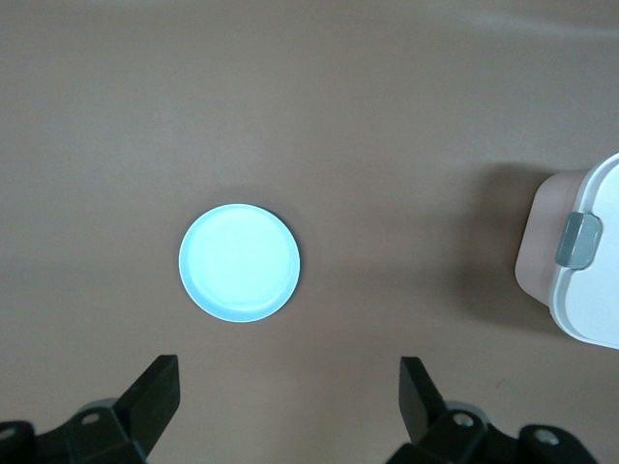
Input: Before the grasp: does the blue plate at (239, 261) fit within a 30 centimeters grip aperture?
Output: Yep.
Input: Camera distance of the blue plate at (239, 261)?
Output: I'd say 58.7 centimeters.
